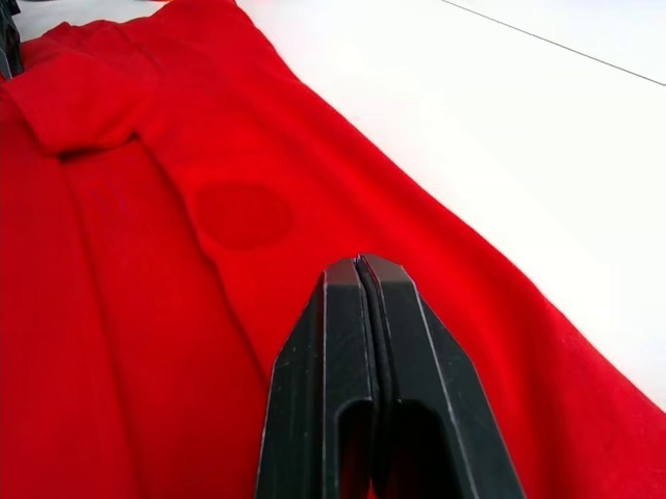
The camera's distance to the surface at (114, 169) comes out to 18.1 cm.
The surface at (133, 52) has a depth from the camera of 26.0 cm.
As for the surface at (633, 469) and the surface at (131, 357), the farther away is the surface at (131, 357).
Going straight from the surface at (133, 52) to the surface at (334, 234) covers 21.1 cm.
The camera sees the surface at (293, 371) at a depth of 6.1 cm.
